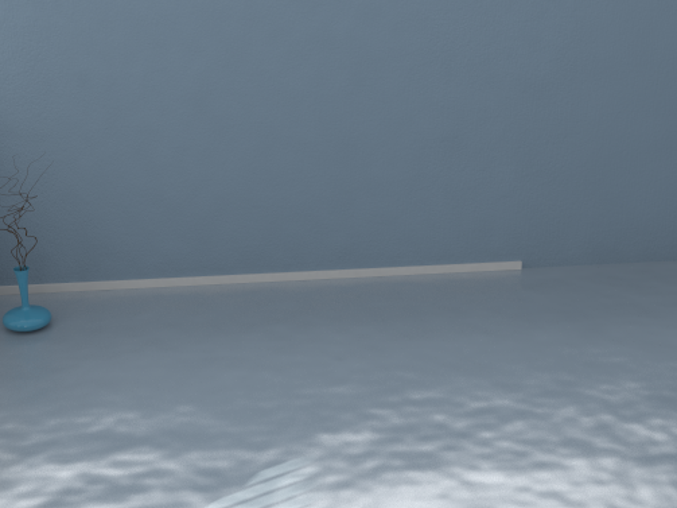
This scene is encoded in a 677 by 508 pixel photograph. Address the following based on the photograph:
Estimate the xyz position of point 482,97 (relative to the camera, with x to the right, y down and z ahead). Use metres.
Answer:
(0.84, -0.91, 6.97)

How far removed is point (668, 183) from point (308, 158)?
2.23 m

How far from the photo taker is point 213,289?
713cm

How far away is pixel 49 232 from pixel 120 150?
0.65 meters

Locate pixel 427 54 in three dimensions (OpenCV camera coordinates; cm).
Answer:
(51, -114, 684)

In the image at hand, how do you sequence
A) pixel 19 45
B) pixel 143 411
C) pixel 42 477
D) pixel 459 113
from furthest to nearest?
pixel 459 113 > pixel 19 45 > pixel 143 411 > pixel 42 477

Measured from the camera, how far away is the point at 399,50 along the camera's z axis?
22.3ft

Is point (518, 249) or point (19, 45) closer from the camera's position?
point (19, 45)

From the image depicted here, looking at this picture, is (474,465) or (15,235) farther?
(15,235)

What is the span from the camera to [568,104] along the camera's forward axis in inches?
277

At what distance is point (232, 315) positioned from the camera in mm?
6770

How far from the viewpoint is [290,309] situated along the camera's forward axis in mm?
6850

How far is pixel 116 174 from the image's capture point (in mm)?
6893

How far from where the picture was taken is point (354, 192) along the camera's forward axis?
7.09 meters

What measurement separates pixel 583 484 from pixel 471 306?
190cm

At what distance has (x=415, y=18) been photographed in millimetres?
6752

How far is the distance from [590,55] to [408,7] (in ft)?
3.68

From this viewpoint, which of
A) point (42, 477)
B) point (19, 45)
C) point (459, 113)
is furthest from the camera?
point (459, 113)

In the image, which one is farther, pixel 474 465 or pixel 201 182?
pixel 201 182

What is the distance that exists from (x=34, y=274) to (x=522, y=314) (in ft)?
9.36

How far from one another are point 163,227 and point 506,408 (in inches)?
95.5

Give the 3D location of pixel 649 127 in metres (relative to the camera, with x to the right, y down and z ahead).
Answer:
(1.88, -0.76, 7.15)

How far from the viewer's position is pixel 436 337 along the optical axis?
21.3 ft
